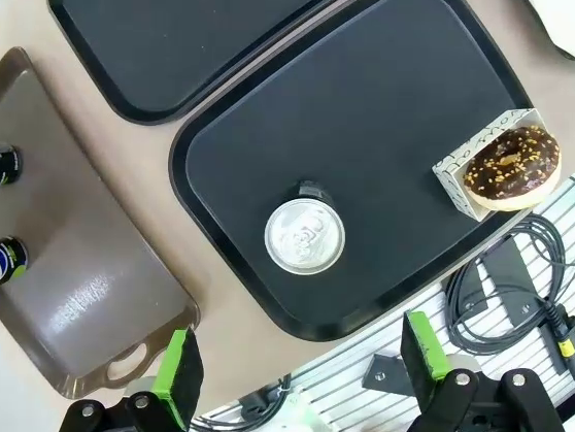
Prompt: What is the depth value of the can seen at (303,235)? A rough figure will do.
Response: I'd estimate 25 centimeters.

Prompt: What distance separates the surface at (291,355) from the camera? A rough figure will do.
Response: About 40 centimeters from the camera.

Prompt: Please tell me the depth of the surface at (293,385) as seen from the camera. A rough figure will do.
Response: Roughly 58 centimeters from the viewpoint.

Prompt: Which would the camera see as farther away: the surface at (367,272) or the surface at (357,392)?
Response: The surface at (357,392), I'd say.

